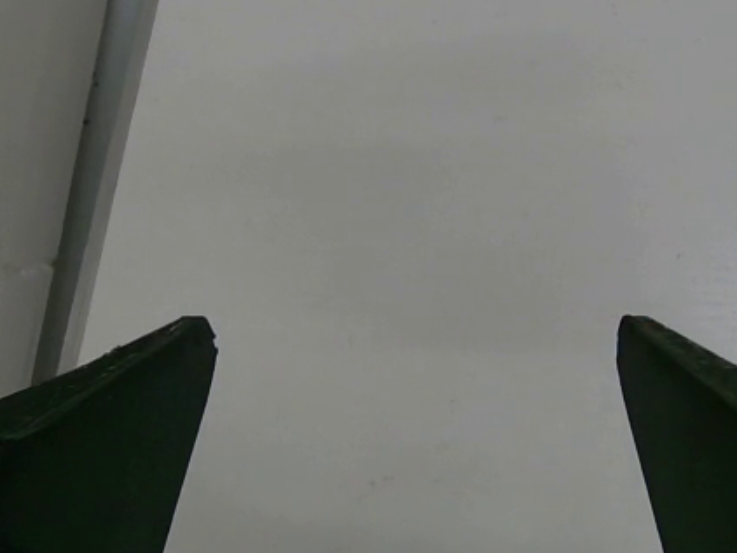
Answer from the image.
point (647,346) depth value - 13 centimetres.
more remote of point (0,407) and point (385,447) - Point (385,447).
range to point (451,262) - 34 centimetres.
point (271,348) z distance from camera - 37 centimetres.
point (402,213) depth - 36 centimetres.
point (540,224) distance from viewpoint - 33 centimetres.
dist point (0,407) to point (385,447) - 25 centimetres.
